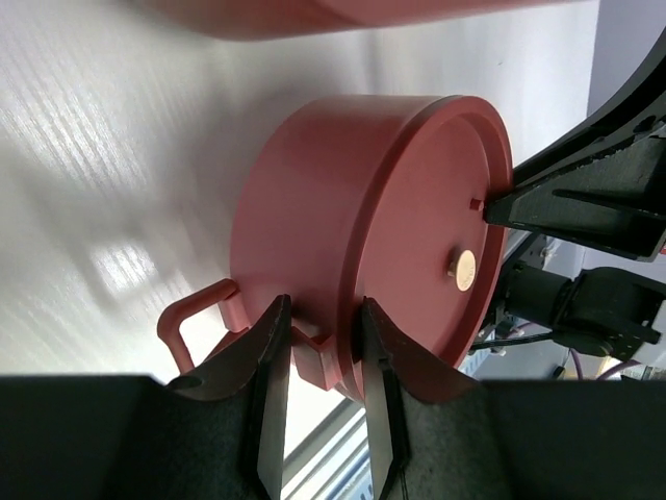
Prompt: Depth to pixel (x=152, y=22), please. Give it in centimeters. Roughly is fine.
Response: about 16 centimeters

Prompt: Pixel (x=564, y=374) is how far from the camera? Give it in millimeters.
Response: about 847 millimeters

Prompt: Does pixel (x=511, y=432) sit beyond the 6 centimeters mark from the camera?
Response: no

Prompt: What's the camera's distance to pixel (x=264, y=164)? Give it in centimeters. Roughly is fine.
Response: about 17 centimeters

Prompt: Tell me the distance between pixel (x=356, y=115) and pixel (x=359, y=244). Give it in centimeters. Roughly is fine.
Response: about 6 centimeters

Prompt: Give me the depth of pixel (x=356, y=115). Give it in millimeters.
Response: about 160 millimeters

